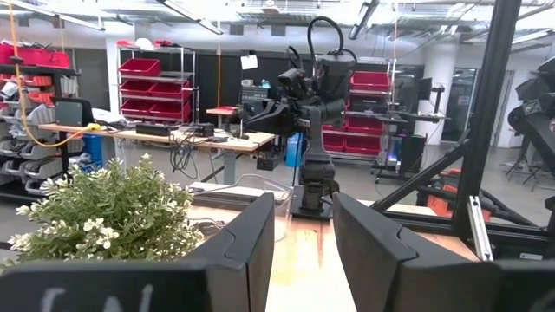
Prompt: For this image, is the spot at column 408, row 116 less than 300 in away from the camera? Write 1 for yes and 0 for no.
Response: 1

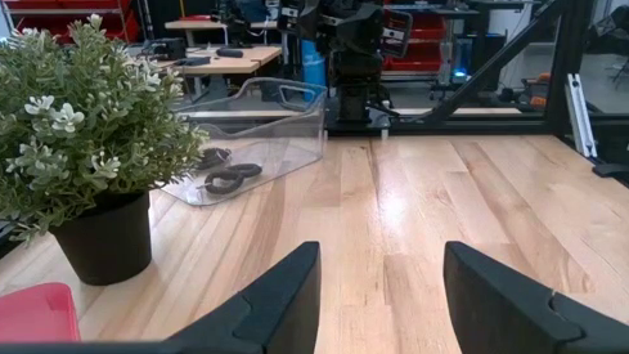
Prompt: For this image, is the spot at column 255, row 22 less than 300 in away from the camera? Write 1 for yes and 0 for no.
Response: 1

